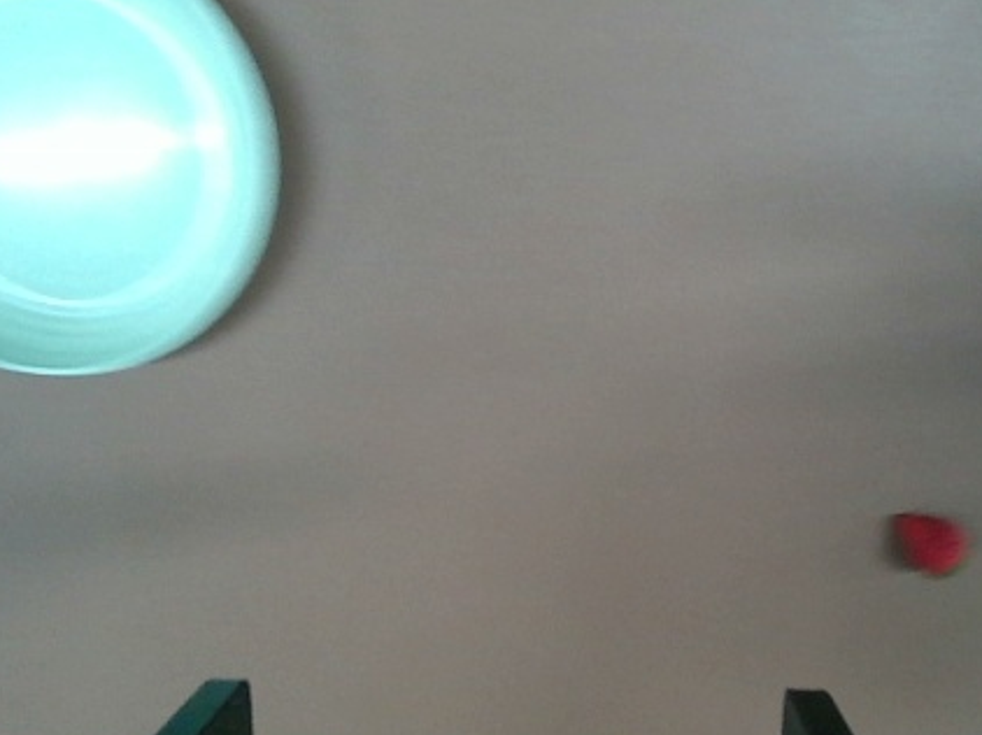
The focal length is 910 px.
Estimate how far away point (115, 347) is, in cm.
41.7
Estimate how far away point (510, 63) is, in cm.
41.5
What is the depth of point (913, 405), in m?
0.473
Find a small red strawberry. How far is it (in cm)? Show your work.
Pixel: (931, 545)
Edges: (897, 544), (966, 544)
Span in the image = 966 − 897 = 69 px
Physical span ≈ 3.6 cm
Distance from the camera = focal length × physical span / span in the image = 910 × 3.6 / 69 = 47.5 cm
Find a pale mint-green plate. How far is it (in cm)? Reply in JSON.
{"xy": [52, 143], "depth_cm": 40.5}
